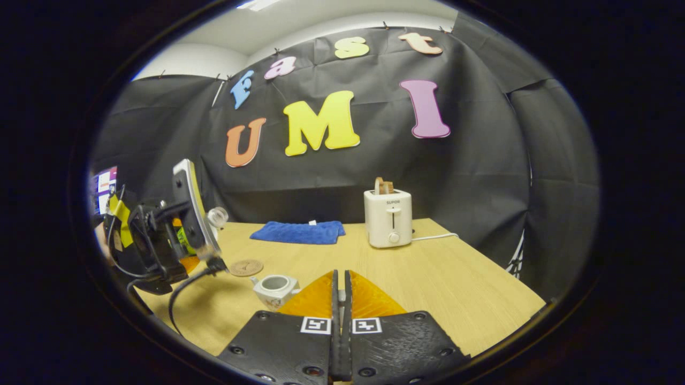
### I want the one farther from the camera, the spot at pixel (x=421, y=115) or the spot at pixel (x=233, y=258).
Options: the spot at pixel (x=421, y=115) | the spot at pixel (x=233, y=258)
the spot at pixel (x=421, y=115)

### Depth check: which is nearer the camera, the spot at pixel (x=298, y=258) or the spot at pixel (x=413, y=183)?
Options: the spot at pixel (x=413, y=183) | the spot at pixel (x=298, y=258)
the spot at pixel (x=298, y=258)

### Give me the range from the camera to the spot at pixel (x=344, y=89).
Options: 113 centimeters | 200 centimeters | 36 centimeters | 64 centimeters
64 centimeters

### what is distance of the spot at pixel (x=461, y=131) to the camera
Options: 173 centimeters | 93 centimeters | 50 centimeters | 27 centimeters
50 centimeters

